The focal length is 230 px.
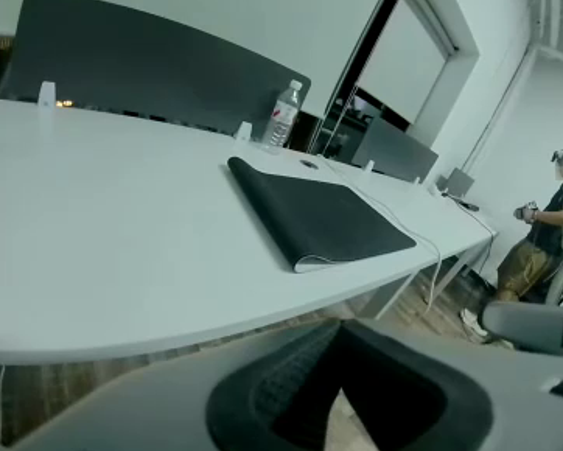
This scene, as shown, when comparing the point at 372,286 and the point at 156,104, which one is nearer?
the point at 372,286

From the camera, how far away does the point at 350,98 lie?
107.9 cm

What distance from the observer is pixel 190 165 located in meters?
0.458

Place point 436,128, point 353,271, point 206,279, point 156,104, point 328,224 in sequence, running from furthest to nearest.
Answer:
point 436,128 > point 156,104 > point 328,224 > point 353,271 > point 206,279

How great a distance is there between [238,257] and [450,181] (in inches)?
83.46

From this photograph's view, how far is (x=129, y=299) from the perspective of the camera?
207mm

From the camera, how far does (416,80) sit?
3.857 ft

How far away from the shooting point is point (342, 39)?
31.10 inches

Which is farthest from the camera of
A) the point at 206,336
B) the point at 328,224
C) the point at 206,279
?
the point at 328,224

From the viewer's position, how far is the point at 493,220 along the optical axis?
1.986 meters

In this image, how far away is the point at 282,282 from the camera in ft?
0.962

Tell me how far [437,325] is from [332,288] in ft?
5.727

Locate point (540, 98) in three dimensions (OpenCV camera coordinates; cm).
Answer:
(273.6, -139.5, 135.6)

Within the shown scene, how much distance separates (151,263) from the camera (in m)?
0.249

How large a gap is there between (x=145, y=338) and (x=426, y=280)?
7.879ft

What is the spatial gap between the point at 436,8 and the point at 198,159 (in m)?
1.499

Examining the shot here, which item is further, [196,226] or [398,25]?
[398,25]

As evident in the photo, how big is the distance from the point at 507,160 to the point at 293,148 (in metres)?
2.492

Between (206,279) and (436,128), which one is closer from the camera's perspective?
(206,279)

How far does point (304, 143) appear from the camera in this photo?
3.765 feet

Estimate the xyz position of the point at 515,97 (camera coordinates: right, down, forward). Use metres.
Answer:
(2.467, -1.412, 1.524)

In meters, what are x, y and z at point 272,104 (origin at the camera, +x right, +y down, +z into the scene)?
(-0.038, -0.368, 0.680)

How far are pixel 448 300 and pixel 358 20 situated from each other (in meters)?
2.289
